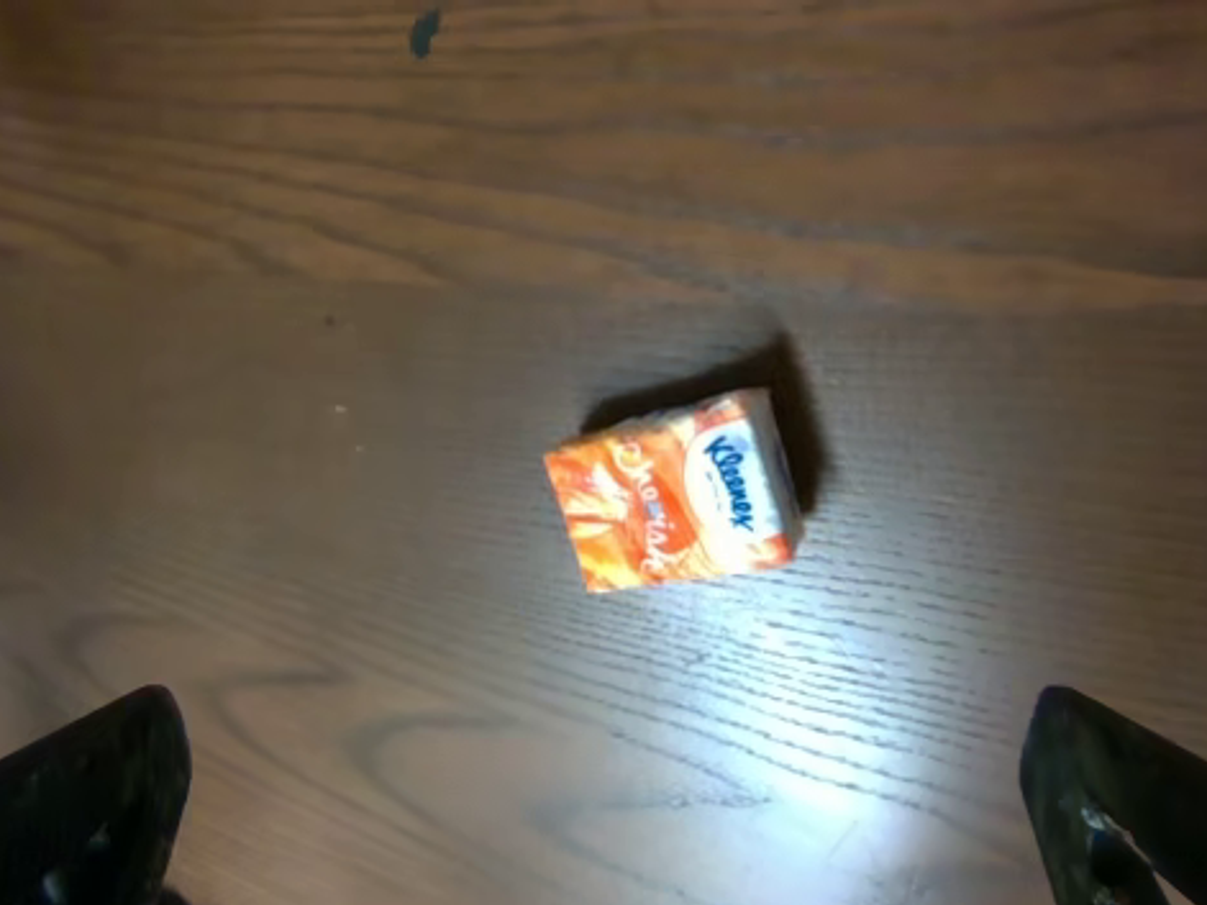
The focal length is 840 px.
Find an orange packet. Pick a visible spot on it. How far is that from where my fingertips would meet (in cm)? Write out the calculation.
Where the fingertips would meet: at (592, 762), depth ≈ 9.5 cm
Orange packet: at (667, 483), depth ≈ 25.4 cm
Forward = object depth − fingertip depth = 25.4 − 9.5 = 15.9 cm
Right of the fingertips ≈ 2.2 cm
Down from the fingertips ≈ -2.7 cm
Distance = √(forward² + right² + down²) = √(15.9² + 2.2² + (-2.7)²) = 16.3 cm
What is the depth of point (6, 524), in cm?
46.2
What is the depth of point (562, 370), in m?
0.292
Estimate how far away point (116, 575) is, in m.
0.433
